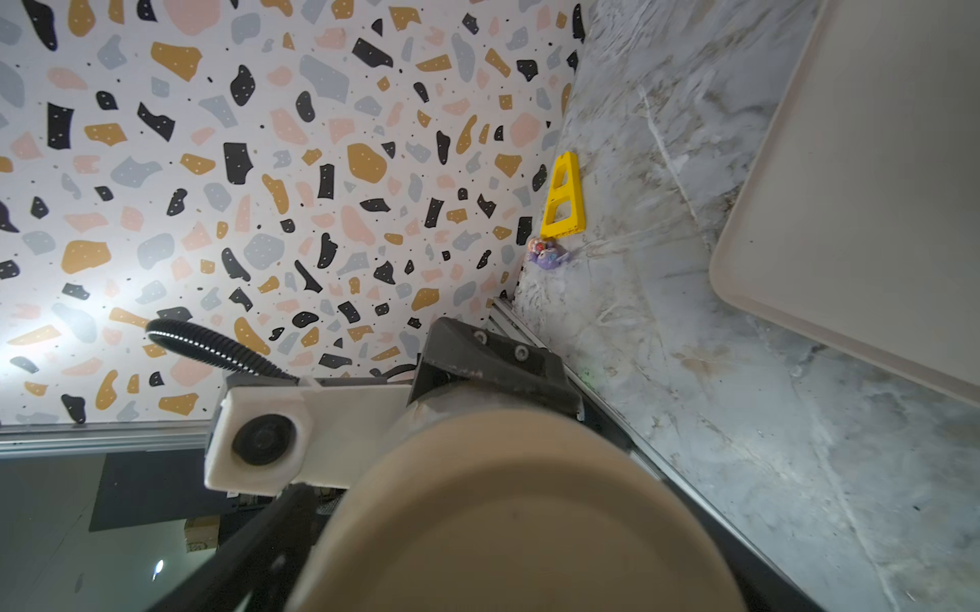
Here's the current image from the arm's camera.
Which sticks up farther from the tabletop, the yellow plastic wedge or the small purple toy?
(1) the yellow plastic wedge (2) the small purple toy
(2) the small purple toy
